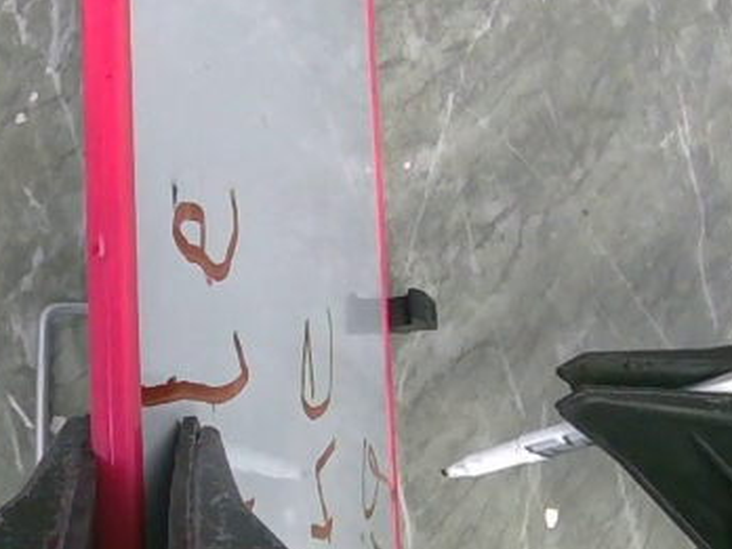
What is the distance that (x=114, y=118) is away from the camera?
126mm

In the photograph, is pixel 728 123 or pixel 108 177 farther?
pixel 728 123

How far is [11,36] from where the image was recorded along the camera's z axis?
1.140ft

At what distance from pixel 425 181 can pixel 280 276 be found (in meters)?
0.235

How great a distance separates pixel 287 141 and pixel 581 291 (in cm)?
28.1

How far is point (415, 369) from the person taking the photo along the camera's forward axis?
424mm

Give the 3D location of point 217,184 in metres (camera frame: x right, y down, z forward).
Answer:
(-0.028, -0.017, 0.171)

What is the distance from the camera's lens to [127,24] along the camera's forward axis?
0.131 meters

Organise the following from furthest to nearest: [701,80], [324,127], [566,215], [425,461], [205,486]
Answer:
[701,80] > [566,215] > [425,461] > [324,127] > [205,486]

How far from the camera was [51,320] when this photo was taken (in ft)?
1.114

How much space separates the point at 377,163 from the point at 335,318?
12.6 centimetres

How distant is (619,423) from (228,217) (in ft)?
0.537

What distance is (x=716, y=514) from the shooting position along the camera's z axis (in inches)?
12.08

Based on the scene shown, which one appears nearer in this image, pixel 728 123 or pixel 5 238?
pixel 5 238

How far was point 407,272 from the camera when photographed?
0.431m

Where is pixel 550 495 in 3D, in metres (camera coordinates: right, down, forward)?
(0.086, 0.107, 0.454)

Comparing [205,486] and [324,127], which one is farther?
[324,127]

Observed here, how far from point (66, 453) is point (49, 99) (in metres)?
0.269

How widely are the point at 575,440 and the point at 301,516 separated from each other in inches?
4.77

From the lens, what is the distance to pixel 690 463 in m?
0.296

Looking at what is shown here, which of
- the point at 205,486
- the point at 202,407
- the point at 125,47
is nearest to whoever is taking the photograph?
the point at 205,486

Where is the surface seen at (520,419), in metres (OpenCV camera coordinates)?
(0.071, 0.070, 0.452)

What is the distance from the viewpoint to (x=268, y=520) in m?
0.194
